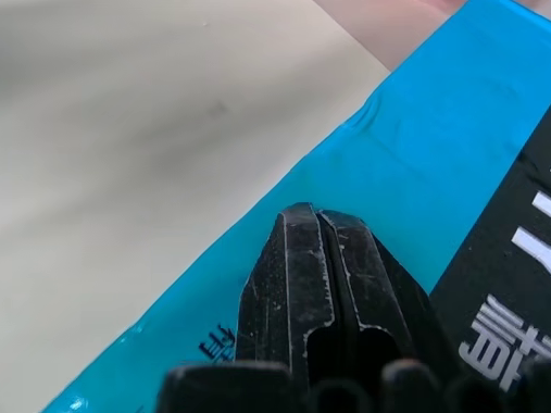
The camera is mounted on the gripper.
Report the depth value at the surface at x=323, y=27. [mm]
Close to 265mm.
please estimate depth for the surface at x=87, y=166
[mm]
Somewhere near 196mm.
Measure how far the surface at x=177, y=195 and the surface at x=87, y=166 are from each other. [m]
They're about 0.04m apart.
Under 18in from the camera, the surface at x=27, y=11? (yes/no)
yes
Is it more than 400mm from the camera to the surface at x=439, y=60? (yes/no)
no
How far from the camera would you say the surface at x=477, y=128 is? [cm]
Close to 13cm.
